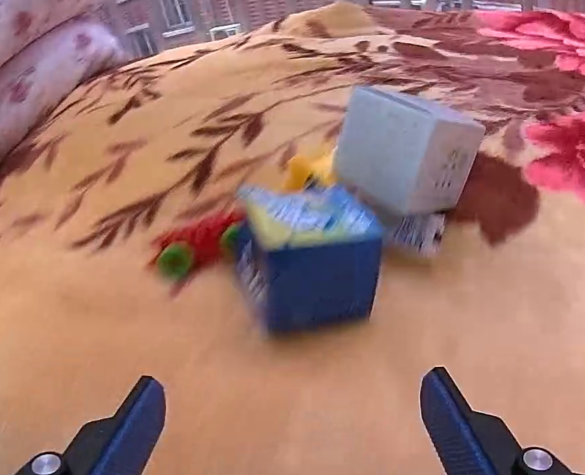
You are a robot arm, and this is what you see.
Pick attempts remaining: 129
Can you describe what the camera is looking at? A few small items, including boxes and a red object with green ends, sit close together on a soft surface with a leaf and flower pattern. Two dark gripper tips reach in from the bottom corners, and part of a brick-patterned background shows at the top. The picture is somewhat blurry.
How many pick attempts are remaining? There are 129 pick attempts remaining.
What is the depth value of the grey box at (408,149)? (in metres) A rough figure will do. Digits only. 0.21
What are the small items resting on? They are resting on a tan fabric with a leaf and flower pattern.
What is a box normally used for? A box is normally used to hold or package things.
